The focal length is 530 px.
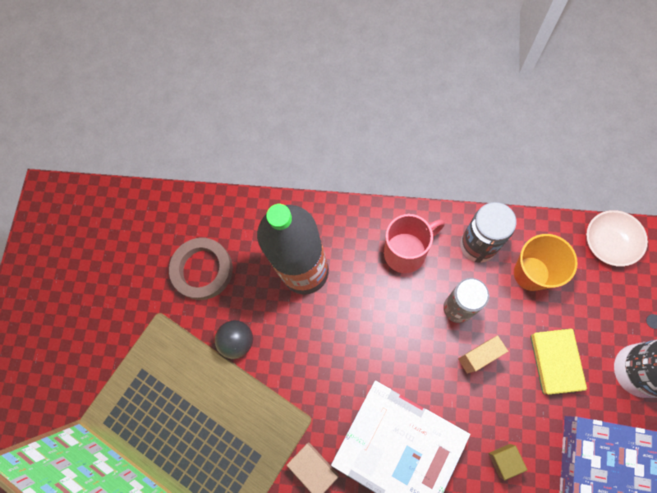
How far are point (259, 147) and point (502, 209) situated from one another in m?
1.40

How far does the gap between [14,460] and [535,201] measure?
1759 millimetres

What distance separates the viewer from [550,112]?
204.0 cm

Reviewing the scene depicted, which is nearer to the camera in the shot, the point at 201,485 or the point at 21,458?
the point at 21,458

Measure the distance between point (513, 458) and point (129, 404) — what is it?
0.65 m

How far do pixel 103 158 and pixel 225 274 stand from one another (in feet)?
4.63

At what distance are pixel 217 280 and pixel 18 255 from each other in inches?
16.10

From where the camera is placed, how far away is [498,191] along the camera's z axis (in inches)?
77.41

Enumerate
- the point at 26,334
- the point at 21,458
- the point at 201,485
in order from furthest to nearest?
the point at 26,334 > the point at 201,485 > the point at 21,458

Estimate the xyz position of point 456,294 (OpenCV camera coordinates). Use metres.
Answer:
(0.198, 0.074, 0.821)

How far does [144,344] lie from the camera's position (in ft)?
3.13

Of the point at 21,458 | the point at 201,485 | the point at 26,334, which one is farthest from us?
the point at 26,334

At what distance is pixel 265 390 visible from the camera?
3.010ft

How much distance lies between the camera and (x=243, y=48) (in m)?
2.22

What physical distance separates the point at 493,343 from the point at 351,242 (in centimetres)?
31.0

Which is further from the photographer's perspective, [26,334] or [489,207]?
[26,334]

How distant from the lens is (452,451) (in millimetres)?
832

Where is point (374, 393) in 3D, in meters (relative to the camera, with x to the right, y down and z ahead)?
(0.076, 0.239, 0.864)

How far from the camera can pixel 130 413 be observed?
92.1 centimetres

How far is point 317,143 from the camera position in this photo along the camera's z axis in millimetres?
2073

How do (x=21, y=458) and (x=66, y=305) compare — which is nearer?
(x=21, y=458)

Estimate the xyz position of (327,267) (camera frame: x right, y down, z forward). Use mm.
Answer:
(-2, 37, 942)

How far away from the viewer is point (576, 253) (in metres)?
0.96
